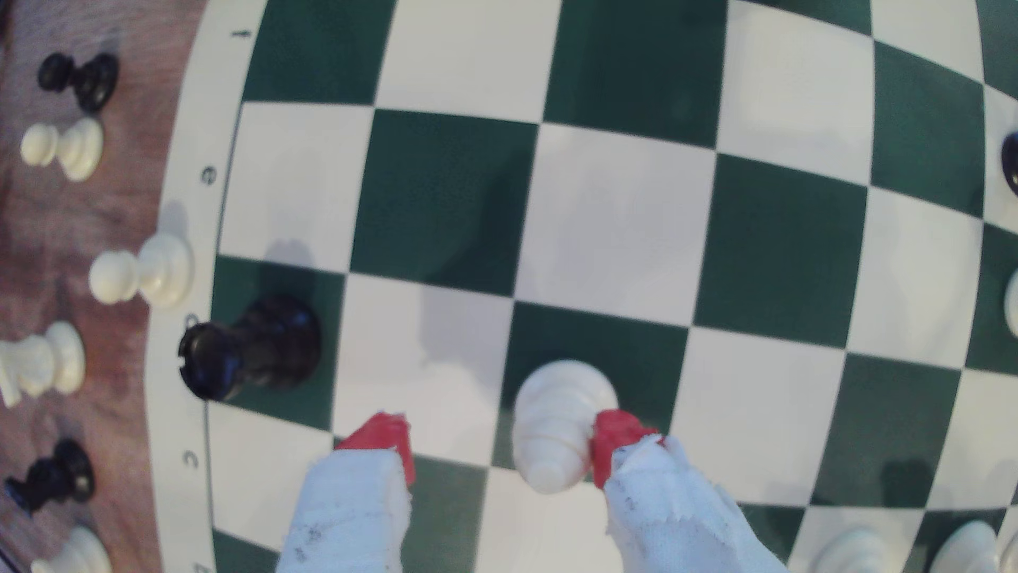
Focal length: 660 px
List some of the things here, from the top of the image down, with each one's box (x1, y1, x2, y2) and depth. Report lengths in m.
- green and white chessboard: [146, 0, 1018, 573], 0.129 m
- black chess pawn: [38, 53, 119, 113], 0.134 m
- white chess pawn: [21, 117, 103, 182], 0.136 m
- white chess pawn: [89, 233, 193, 307], 0.133 m
- black chess pawn: [178, 295, 321, 401], 0.125 m
- white chess pawn: [0, 322, 85, 408], 0.128 m
- black chess pawn: [5, 439, 95, 515], 0.143 m

